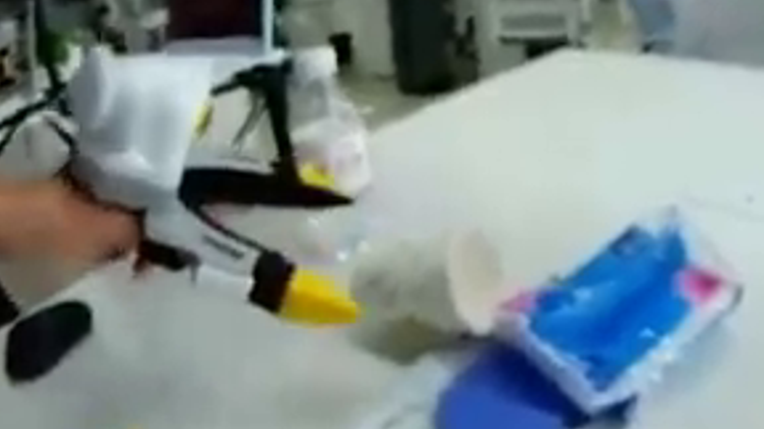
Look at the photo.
How wide is the cup at [444, 282] where the fingers would close on it?
Answer: The cup at [444, 282]: about 52 millimetres.
What's the span of the cup at [444, 282] along its longest direction?
Answer: Approximately 96 millimetres.
Quick one: depth of the bottle at [330, 136]?
Answer: I'd say 428 millimetres.
What's the spatial distance between the cup at [444, 282] and the bottle at [330, 136]?
Answer: About 174 millimetres, straight-line.
